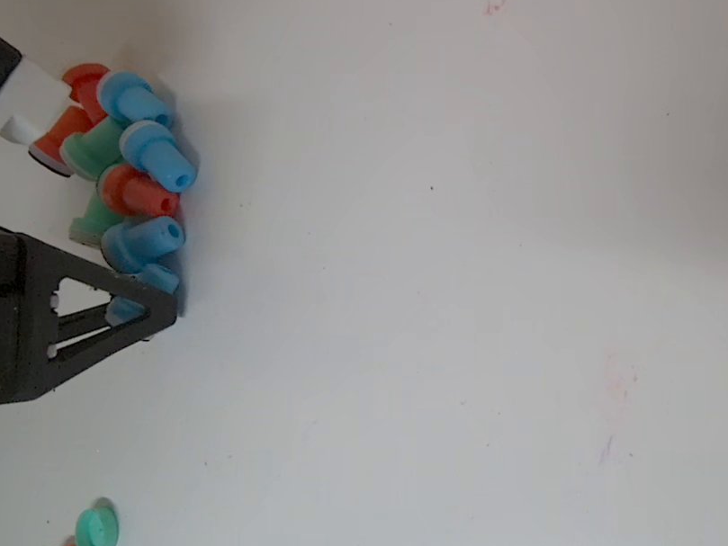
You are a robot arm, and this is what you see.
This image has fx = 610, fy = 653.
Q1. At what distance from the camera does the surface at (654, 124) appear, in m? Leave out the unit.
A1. 0.217

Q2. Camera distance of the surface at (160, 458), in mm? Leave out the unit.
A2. 371

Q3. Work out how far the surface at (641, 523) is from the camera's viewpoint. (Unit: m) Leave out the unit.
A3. 0.203

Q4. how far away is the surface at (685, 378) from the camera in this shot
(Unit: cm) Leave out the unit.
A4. 19.8

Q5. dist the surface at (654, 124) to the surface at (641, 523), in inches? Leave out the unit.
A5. 5.6

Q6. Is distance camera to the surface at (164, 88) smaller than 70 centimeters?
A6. yes

